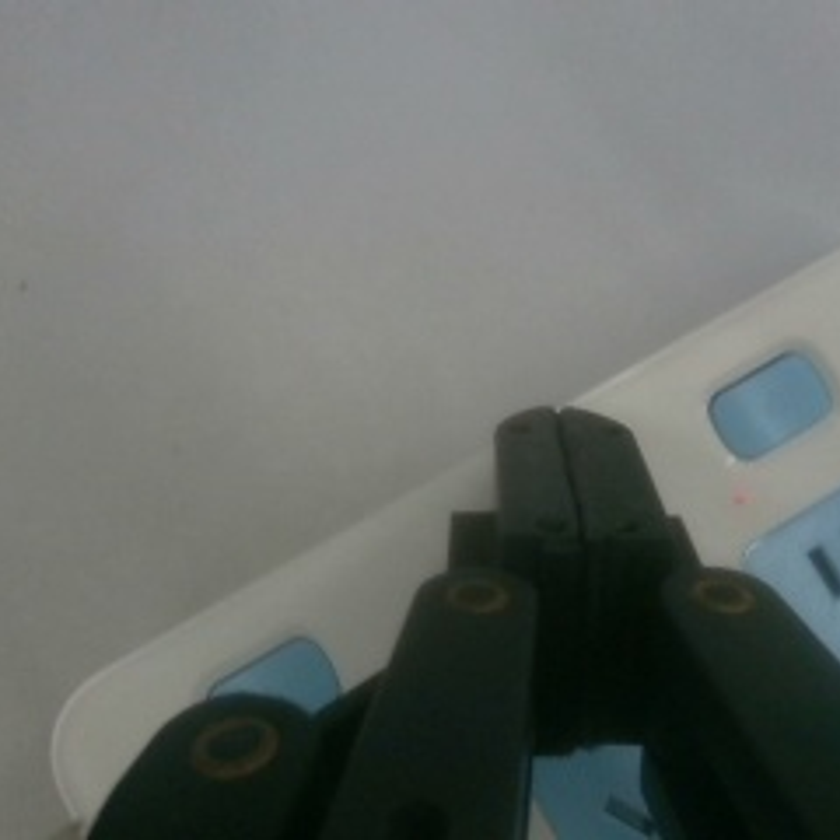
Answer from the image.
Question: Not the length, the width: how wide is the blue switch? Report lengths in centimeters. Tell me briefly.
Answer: roughly 1.1 centimeters

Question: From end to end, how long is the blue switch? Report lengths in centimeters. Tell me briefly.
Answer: 1.9 centimeters or so.

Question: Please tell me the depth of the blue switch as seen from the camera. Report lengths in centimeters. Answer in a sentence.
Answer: The blue switch sits about 11.4 centimeters away.

